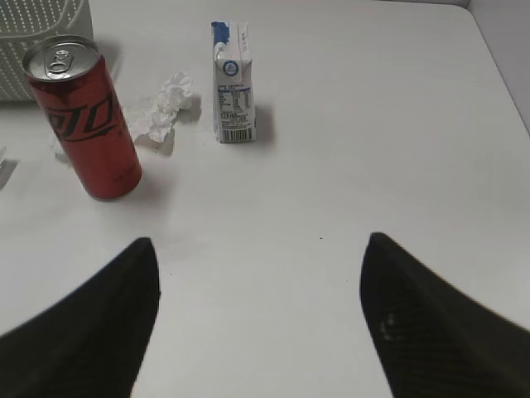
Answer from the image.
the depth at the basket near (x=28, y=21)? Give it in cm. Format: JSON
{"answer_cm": 52.9}
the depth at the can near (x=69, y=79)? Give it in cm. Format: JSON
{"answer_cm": 27.6}
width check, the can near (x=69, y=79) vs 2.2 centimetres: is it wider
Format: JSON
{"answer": true}
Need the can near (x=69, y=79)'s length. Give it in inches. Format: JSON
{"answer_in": 5.6}
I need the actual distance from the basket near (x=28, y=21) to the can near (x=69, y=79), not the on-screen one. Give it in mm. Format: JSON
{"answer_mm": 337}
